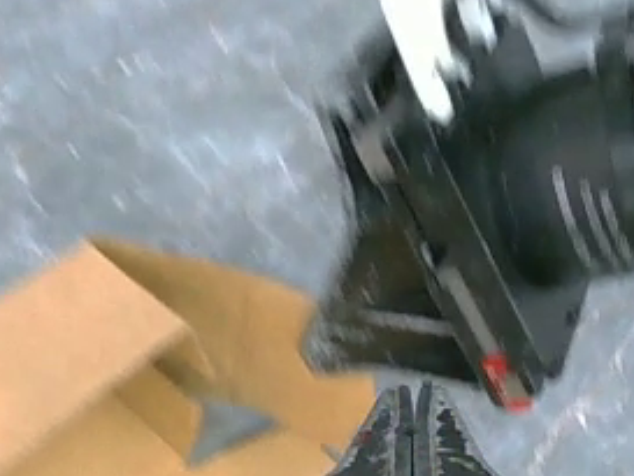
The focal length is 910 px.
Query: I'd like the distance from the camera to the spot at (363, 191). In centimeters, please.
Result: Looks like 24.2 centimeters.
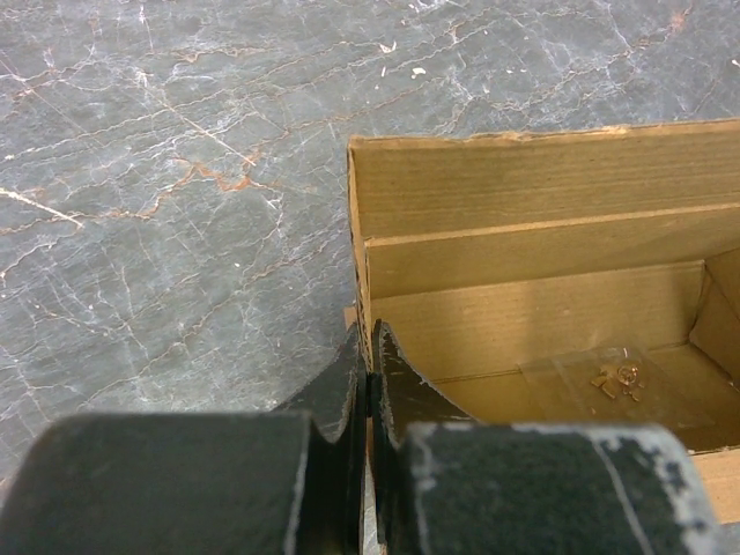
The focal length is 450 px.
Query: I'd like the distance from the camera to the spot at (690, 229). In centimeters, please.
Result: Looks like 18.2 centimeters.
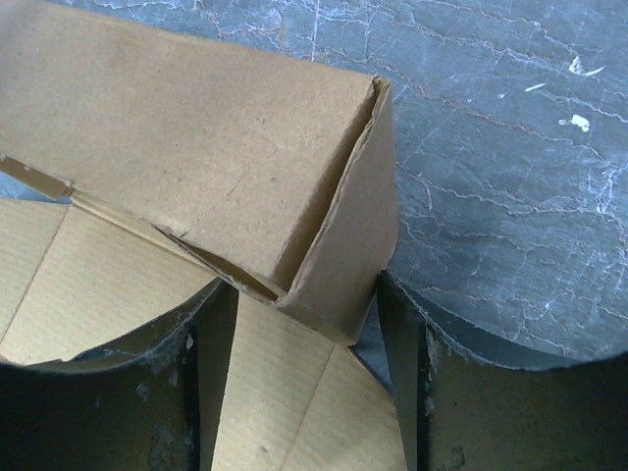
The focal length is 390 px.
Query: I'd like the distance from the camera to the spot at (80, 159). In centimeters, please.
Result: Looks like 9.5 centimeters.
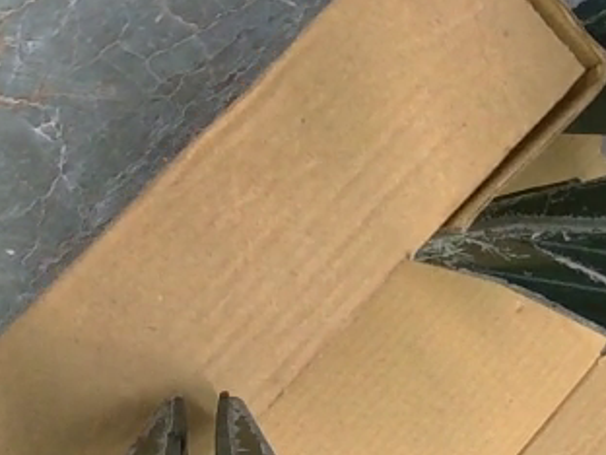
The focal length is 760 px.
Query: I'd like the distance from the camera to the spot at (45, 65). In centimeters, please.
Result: Looks like 23.3 centimeters.
